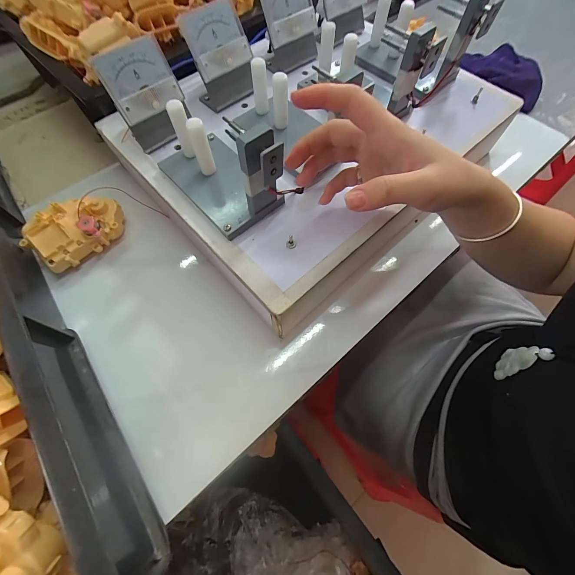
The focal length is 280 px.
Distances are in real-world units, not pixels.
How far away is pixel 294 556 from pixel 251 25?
771 millimetres

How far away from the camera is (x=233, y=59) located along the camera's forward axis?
12.28 inches

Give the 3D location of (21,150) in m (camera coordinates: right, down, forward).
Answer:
(-0.400, -0.205, 0.426)

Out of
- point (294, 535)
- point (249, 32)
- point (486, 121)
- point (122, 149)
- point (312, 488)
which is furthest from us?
point (312, 488)

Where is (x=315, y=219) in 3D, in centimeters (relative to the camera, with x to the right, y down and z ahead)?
(2.7, -6.6, 27.4)

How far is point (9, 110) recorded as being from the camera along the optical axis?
1.490 ft

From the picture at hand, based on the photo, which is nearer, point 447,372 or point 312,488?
point 447,372

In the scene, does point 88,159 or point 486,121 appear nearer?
point 486,121

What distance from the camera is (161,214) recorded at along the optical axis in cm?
34.6

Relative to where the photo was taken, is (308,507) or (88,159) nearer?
(88,159)

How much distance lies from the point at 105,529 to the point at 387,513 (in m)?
0.935

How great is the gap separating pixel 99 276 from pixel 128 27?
0.890 feet

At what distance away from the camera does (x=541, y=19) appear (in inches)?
21.38

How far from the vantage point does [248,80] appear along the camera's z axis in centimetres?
32.8

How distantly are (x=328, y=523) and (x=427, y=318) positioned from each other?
36.4 cm

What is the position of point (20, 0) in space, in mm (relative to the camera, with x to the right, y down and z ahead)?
(-360, -387, 382)

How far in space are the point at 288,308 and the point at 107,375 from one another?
187 mm

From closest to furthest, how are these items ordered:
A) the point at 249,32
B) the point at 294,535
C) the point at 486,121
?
the point at 486,121 → the point at 249,32 → the point at 294,535

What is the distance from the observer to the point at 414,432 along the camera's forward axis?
386mm

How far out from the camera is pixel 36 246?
307 millimetres

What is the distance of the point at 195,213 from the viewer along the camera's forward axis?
0.902 feet

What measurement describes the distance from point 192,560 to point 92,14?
0.755 metres

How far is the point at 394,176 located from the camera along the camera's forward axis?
0.186 m
